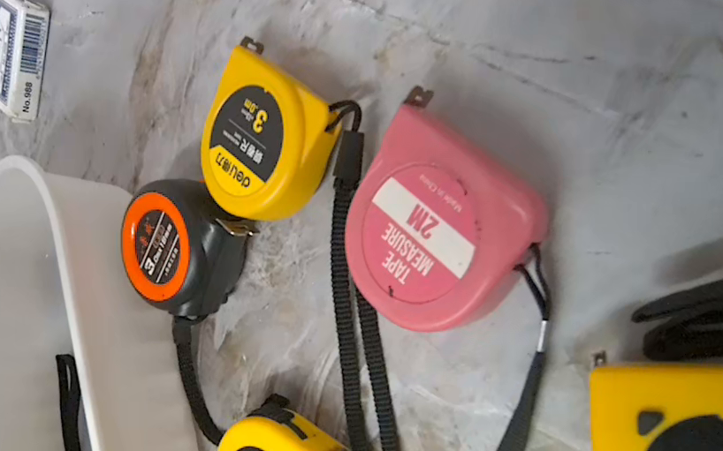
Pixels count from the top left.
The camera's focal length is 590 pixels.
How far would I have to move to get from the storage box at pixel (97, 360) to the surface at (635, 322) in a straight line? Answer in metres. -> 0.204
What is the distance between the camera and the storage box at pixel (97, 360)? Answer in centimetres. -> 24.4
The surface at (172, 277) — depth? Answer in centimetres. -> 25.0
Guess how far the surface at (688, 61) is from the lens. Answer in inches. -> 7.0
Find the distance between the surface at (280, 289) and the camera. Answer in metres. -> 0.261
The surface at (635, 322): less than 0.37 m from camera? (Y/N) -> Y
